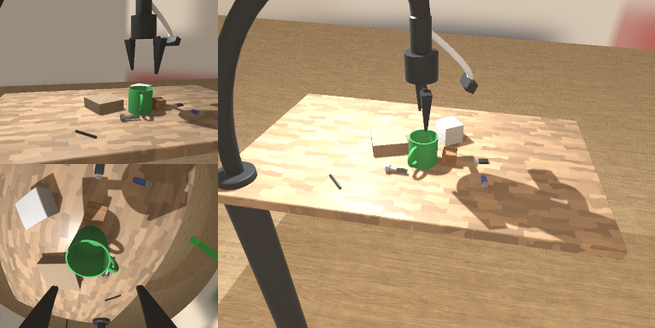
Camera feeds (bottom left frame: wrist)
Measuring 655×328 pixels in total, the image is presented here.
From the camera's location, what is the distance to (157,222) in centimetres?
22.2

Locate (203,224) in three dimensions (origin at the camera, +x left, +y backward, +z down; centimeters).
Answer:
(-169.4, -117.0, -36.4)

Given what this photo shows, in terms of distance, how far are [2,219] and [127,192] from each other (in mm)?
349

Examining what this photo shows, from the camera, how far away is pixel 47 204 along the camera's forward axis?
143 mm

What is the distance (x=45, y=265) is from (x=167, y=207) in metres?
0.33

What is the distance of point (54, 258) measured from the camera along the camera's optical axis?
0.721 feet

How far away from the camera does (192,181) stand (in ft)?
0.57

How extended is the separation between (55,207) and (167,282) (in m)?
2.10

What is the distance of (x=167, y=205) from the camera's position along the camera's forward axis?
20.5cm

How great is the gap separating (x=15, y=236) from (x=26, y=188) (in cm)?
13.7

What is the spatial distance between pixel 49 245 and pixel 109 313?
1.307 ft

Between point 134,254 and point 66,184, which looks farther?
point 134,254

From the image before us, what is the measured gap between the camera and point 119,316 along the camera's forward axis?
6.794 feet

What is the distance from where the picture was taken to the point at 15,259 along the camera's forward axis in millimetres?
224

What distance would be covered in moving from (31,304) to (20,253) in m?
0.34

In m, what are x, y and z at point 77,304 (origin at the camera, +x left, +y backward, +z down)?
(0.125, -0.341, 0.240)

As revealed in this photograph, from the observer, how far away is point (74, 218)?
0.20 meters

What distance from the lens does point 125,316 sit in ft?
6.93

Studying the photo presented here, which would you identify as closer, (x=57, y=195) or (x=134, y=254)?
(x=57, y=195)

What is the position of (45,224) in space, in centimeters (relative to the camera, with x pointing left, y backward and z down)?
(14.4, -19.4, -4.9)
